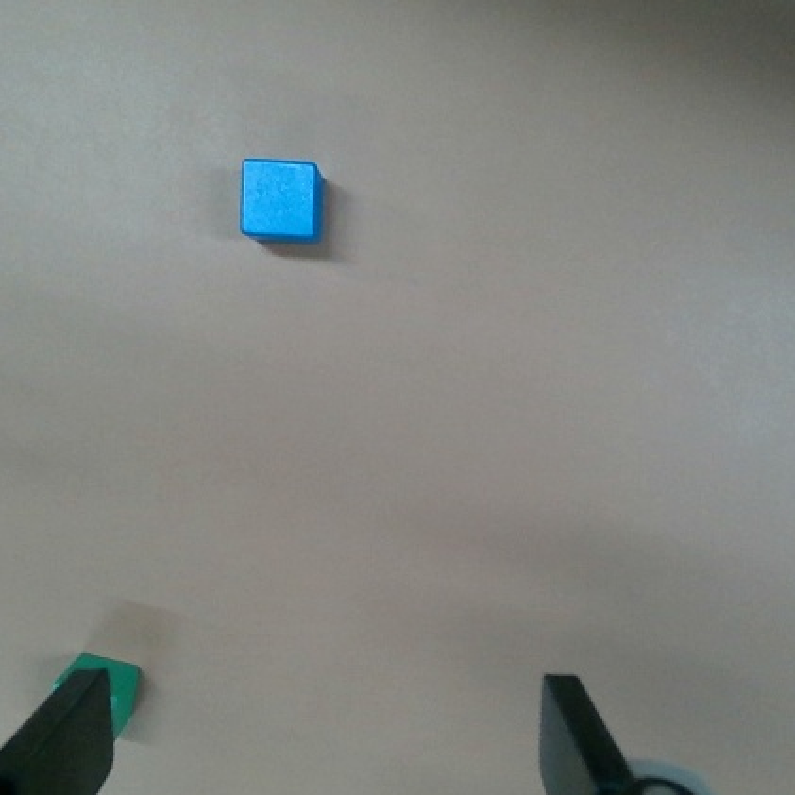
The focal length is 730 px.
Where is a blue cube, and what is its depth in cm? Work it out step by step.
Location: (284, 191)
Opposite edges: (242, 201), (321, 201)
Span in the image = 321 - 242 = 79 px
Actual span ≈ 5.2 cm
Distance from the camera = focal length · actual span / span in the image = 730 · 5.2 / 79 = 48.1 cm
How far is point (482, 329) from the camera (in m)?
0.54
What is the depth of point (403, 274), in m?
0.54
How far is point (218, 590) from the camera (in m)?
0.58
